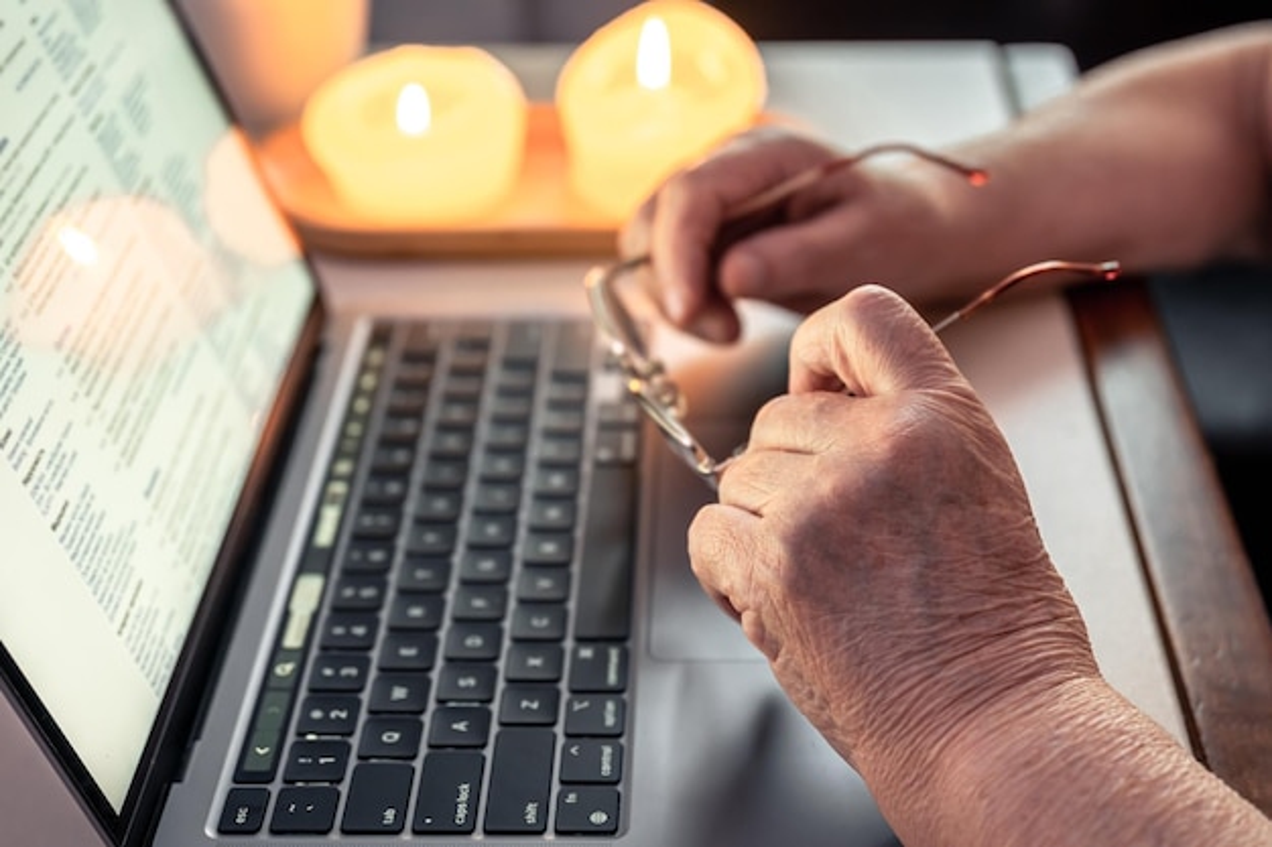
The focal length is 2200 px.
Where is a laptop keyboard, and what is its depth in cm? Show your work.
Position in the image: (458, 602)
Edges: (393, 833), (535, 321)
Apparent size = √((535 - 393)² + (833 - 321)²) = 531 px
Actual size ≈ 15.8 cm
Depth = focal length × actual size / apparent size = 2200 × 15.8 / 531 = 65.5 cm
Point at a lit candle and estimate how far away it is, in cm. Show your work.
Position in the image: (419, 135)
Edges: (303, 139), (525, 131)
Apparent size = √((525 - 303)² + (139 - 131)²) = 222 px
Actual size ≈ 7.9 cm
Depth = focal length × actual size / apparent size = 2200 × 7.9 / 222 = 78.3 cm
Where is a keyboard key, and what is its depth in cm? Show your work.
Position in the image: (521, 780)
Edges: (511, 833), (529, 730)
Apparent size = √((529 - 511)² + (833 - 730)²) = 105 px
Actual size ≈ 2.9 cm
Depth = focal length × actual size / apparent size = 2200 × 2.9 / 105 = 60.8 cm
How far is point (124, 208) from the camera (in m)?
0.64
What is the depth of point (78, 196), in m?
0.62
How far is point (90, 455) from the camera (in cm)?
59.8
